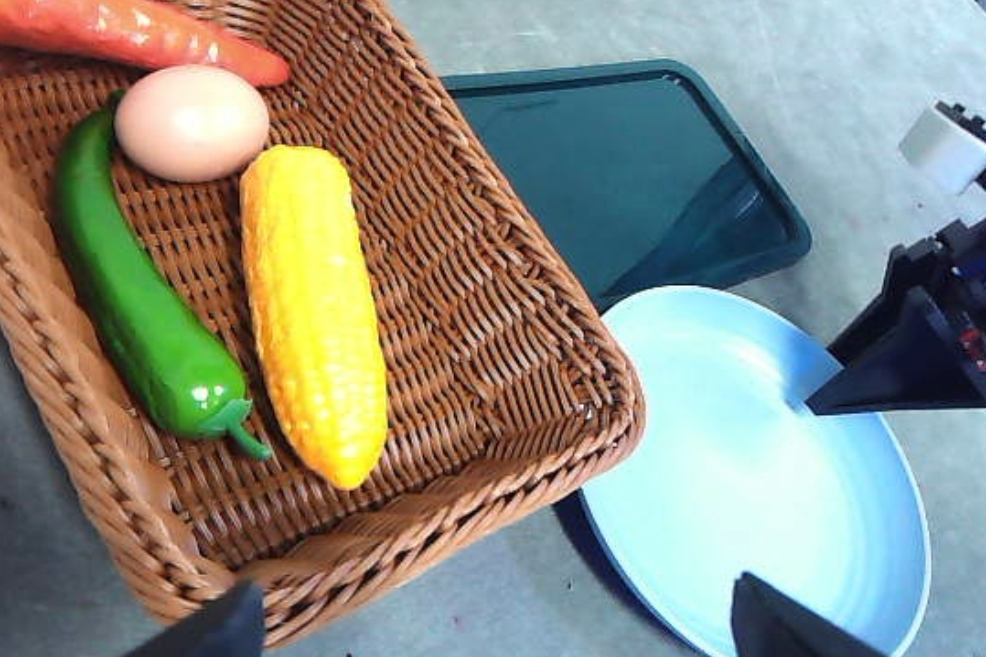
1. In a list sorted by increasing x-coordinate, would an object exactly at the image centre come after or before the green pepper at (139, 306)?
after
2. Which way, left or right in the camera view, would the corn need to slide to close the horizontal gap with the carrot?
left
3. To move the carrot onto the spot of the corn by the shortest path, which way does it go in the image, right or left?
right
